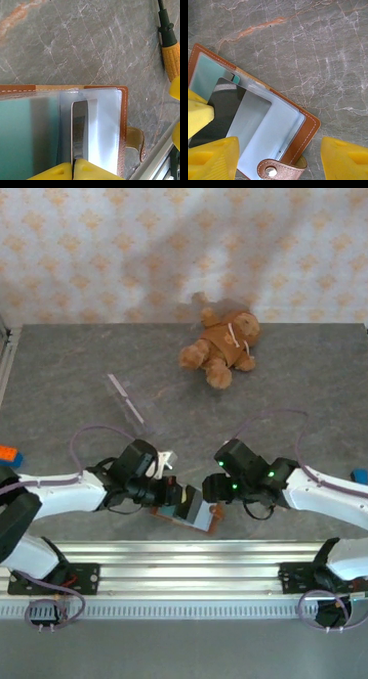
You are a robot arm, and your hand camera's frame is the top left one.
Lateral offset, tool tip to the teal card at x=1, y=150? 0.036 meters to the left
